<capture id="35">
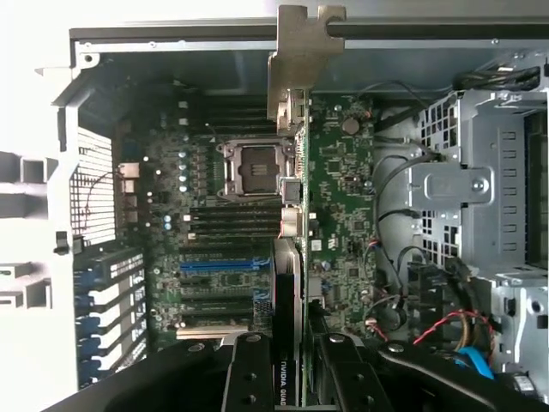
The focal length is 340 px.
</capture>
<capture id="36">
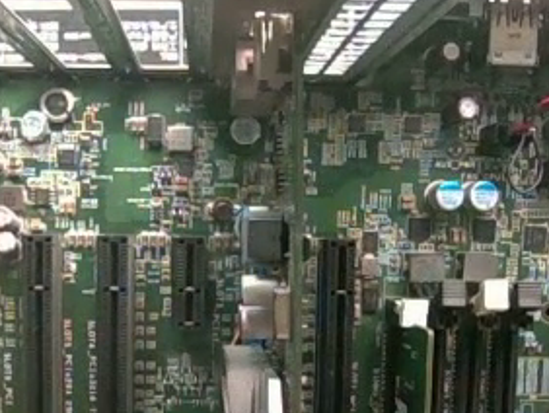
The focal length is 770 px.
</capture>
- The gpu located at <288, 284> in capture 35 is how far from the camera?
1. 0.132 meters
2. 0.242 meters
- 1
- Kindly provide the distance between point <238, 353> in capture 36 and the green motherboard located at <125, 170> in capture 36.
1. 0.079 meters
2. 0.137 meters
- 1
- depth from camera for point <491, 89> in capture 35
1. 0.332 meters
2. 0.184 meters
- 1
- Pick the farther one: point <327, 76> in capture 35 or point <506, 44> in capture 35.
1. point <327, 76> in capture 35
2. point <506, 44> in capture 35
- 1
